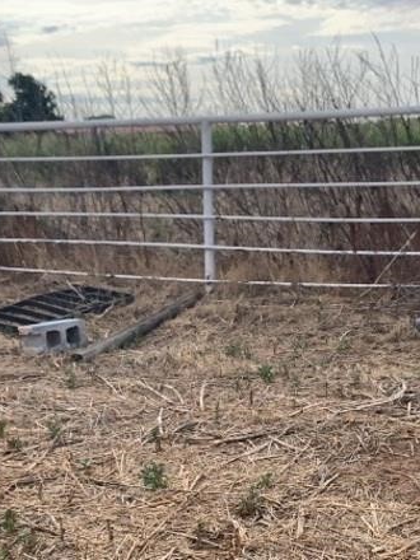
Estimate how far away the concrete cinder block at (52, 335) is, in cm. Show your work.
Opposite edges: (19, 339), (86, 332)
Actual size ≈ 38.5 cm
Apparent size = √((86 - 19)² + (339 - 332)²) = 67 px
Focal length ≈ 880 px
Depth = focal length × actual size / apparent size = 880 × 38.5 / 67 = 505.7 cm
